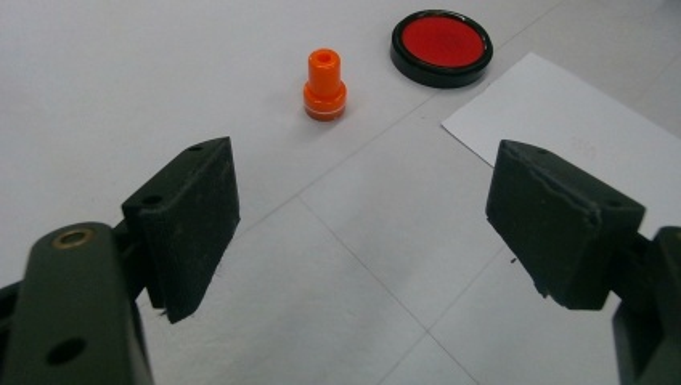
Could you tell me the width of the stamp located at column 323, row 85?
a) 0.9 in
b) 1.7 in
Answer:
a) 0.9 in
What's the distance from my viewpoint to the stamp located at column 323, row 85?
a) 13.7 in
b) 7.7 in
c) 24.6 in
Answer:
b) 7.7 in
What is the true length of the stamp located at column 323, row 85, not its size in pixels?
a) 1.6 in
b) 2.4 in
c) 3.6 in
d) 5.4 in
Answer:
a) 1.6 in
